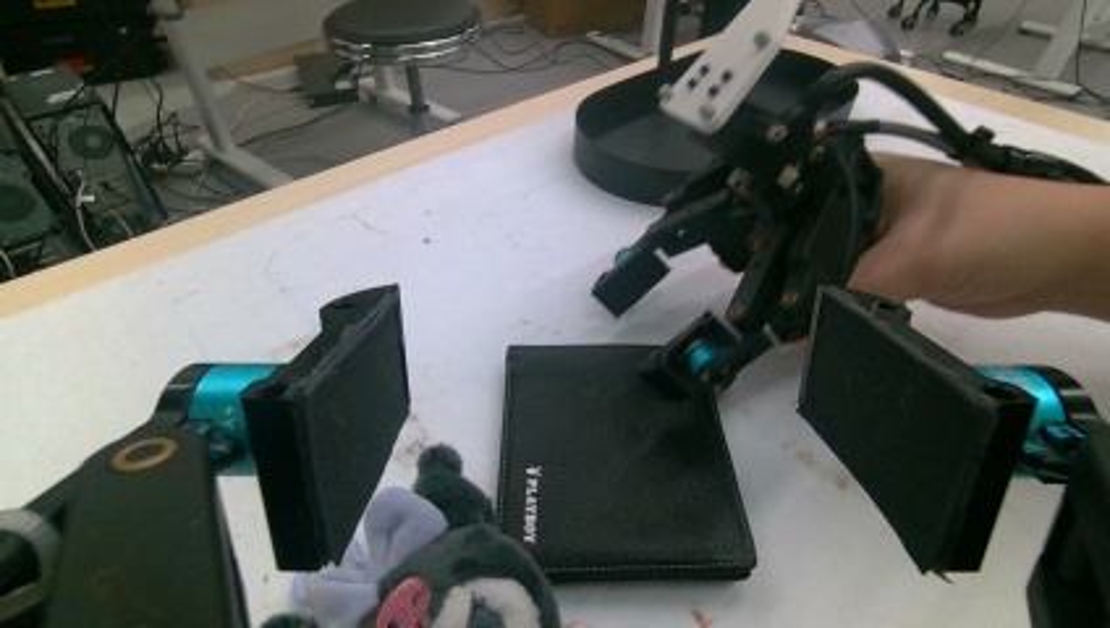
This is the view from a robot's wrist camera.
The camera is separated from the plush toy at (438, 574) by 0.159 metres.
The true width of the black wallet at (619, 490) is 0.094 metres.
